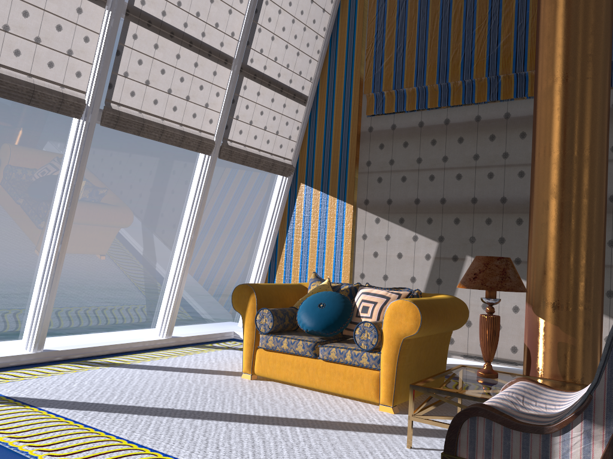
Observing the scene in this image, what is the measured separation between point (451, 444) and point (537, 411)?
392 millimetres

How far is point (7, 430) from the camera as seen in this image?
2976 mm

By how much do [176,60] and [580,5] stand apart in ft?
11.6

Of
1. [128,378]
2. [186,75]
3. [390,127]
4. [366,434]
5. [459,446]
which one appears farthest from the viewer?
[390,127]

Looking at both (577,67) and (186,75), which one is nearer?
(577,67)

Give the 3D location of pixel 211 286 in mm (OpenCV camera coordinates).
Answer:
(-6180, 2995, 30870)

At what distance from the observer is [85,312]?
87.2 feet

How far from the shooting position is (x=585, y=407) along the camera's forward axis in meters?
1.86

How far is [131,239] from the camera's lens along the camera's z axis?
1091 inches

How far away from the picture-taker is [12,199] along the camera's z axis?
23790 mm

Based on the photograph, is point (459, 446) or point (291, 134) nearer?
point (459, 446)

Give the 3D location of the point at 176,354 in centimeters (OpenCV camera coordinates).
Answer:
(-146, 124, 551)

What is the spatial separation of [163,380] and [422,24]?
4.70 meters

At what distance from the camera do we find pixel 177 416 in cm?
341

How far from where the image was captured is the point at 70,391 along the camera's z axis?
12.6 ft

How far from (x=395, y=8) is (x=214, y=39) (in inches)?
88.9

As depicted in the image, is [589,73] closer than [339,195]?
Yes

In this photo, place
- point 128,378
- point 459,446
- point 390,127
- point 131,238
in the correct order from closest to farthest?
1. point 459,446
2. point 128,378
3. point 390,127
4. point 131,238

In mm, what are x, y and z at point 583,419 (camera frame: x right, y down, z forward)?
(937, 651, 1873)

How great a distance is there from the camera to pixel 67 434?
117 inches

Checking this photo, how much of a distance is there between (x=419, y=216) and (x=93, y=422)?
406 centimetres

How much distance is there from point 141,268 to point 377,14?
24376 mm

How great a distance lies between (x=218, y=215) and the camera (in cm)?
3077
